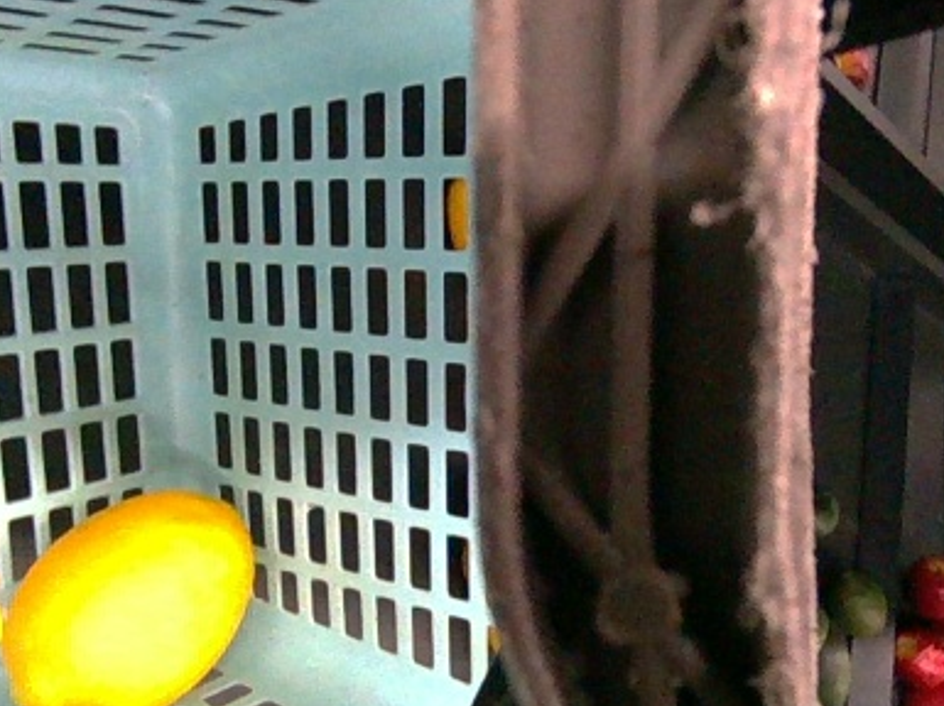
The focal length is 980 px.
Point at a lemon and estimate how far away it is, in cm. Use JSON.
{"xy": [128, 606], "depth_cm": 29.6}
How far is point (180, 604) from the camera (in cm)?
30.6
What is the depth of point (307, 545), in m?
0.327
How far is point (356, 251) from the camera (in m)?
0.288
